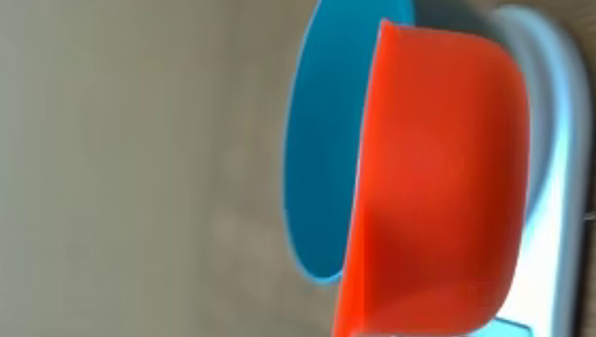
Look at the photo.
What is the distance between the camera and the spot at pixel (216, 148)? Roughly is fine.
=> 112 centimeters.
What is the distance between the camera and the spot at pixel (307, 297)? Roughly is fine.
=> 64 centimeters.
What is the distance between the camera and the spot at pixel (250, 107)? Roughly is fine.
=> 96 centimeters.
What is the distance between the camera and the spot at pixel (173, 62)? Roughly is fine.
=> 108 centimeters.
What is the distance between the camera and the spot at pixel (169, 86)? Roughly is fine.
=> 108 centimeters.
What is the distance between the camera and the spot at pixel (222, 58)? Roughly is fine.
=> 110 centimeters.
